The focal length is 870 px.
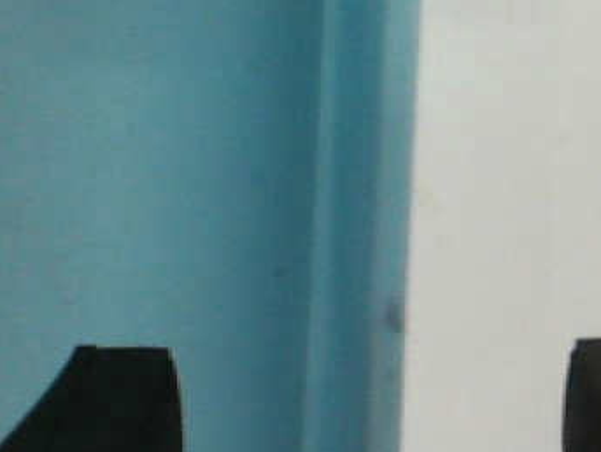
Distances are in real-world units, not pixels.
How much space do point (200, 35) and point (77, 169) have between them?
0.039 meters

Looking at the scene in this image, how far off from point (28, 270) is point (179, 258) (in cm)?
3.1

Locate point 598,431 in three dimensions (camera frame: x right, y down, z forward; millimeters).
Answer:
(33, 23, 97)

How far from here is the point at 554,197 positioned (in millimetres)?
202

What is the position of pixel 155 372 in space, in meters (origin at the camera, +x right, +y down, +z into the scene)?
(-0.018, 0.018, 0.110)

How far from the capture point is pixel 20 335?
191mm

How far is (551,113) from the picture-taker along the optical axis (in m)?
0.202

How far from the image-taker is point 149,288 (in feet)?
0.632

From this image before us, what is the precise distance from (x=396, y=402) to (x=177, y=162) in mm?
81

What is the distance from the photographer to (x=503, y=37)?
0.202 meters

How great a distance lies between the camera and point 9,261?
0.627 ft

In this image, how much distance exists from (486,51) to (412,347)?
73 mm

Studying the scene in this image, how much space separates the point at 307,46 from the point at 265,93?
15 millimetres

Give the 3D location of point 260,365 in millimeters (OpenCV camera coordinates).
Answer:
(-9, 31, 195)

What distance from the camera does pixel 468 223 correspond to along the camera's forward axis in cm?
20.3

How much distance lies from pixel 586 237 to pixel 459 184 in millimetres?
33

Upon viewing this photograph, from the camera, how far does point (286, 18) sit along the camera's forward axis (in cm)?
19.2

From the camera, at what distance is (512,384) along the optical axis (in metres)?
0.204
